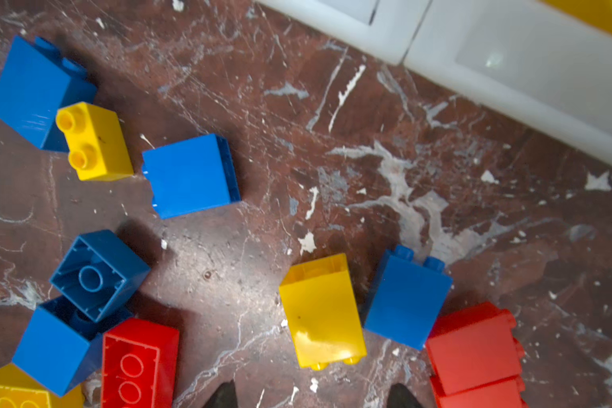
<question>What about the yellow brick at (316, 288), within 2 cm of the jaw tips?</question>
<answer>No</answer>
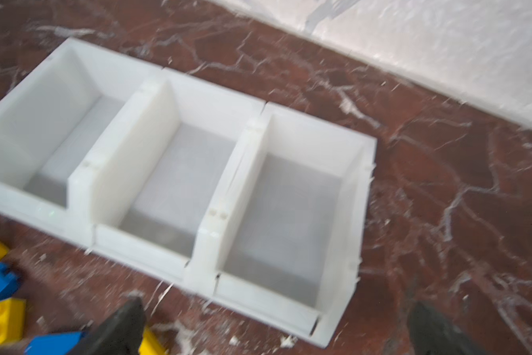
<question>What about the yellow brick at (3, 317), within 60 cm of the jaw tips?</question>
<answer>Yes</answer>
